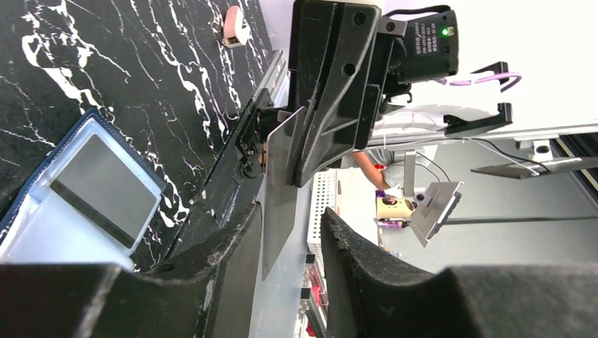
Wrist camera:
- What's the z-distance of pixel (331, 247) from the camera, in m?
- 0.099 metres
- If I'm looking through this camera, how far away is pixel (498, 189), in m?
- 3.763 metres
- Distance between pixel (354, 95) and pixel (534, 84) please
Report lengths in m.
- 0.717 metres
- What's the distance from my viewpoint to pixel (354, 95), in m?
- 0.220 metres
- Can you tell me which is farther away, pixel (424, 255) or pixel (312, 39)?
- pixel (424, 255)
